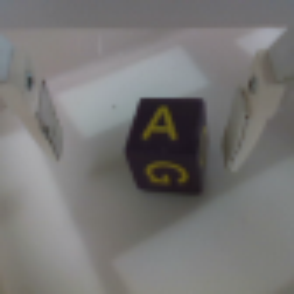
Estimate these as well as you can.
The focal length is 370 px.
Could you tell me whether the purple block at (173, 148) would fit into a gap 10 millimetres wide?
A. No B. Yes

A.

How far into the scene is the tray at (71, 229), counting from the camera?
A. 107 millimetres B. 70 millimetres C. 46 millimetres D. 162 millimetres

D.

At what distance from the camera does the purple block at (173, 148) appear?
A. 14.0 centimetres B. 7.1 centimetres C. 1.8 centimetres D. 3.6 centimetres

A.

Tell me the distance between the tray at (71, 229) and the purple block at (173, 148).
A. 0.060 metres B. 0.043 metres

A.

